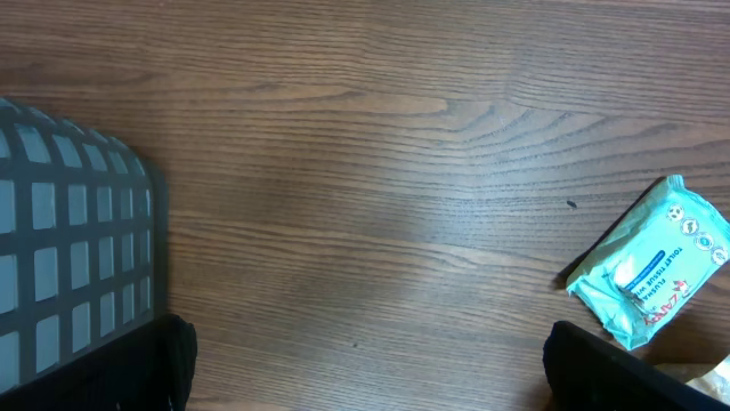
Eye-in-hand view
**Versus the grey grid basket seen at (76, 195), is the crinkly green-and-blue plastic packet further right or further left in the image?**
right

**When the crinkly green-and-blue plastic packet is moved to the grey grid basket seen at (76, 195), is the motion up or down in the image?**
up

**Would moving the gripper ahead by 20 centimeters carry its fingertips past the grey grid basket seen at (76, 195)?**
Yes.

